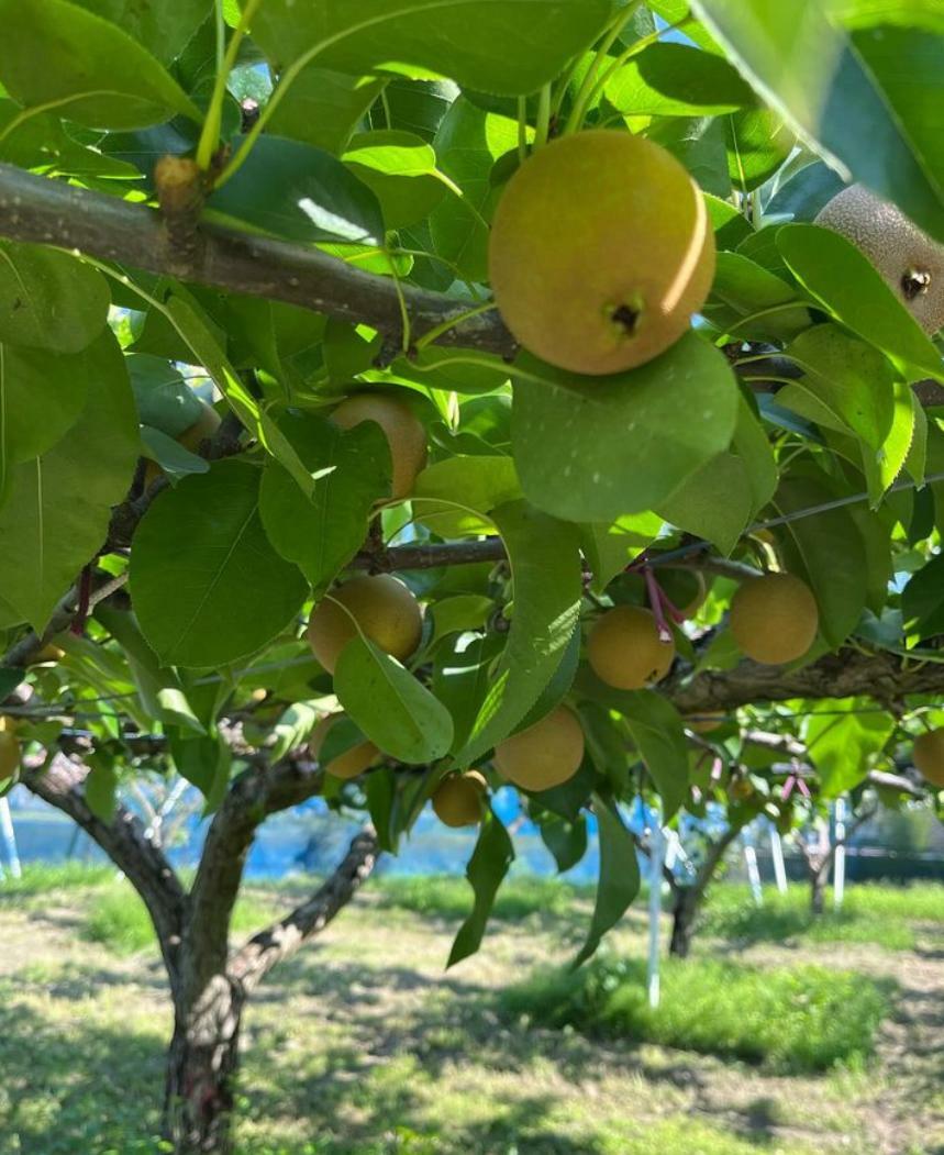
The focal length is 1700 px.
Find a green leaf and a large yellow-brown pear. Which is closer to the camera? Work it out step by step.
Green leaf: at (531, 619), depth ≈ 75.6 cm
Large yellow-brown pear: at (600, 252), depth ≈ 64.6 cm
Compare the depths: 64.6 < 75.6
Closer to the camera: large yellow-brown pear
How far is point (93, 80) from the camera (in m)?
0.656
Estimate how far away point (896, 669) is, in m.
1.098
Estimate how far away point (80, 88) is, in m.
0.658
